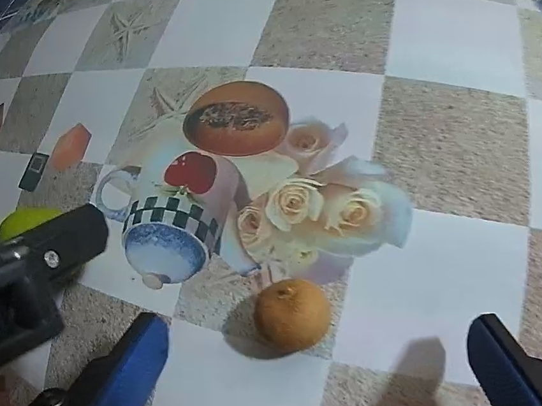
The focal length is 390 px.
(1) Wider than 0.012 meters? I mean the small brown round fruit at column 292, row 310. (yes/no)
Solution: Yes
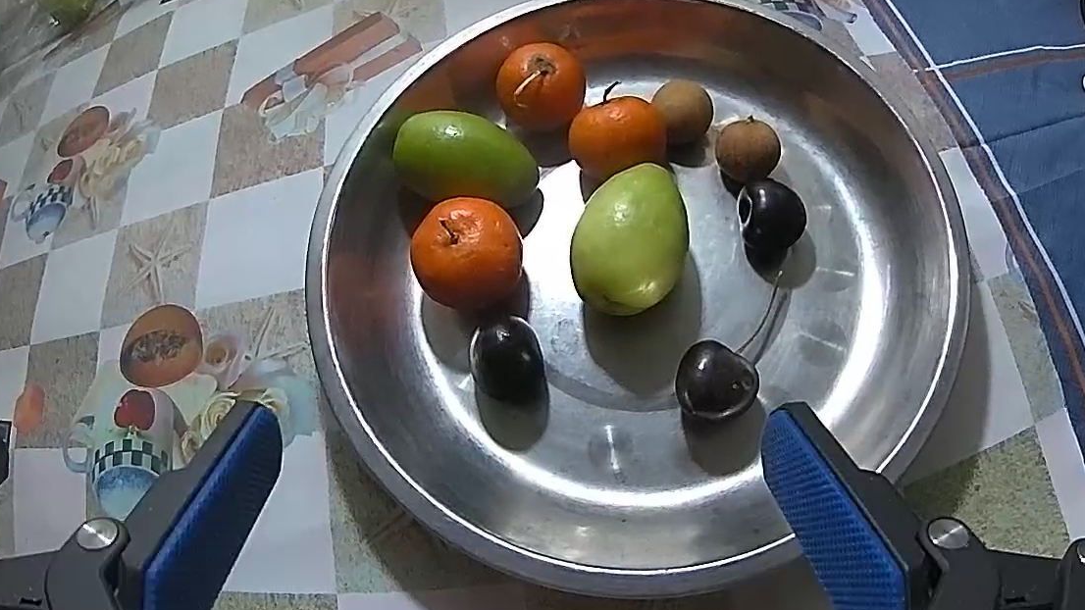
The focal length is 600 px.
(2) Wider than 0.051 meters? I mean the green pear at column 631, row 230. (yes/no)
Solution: No
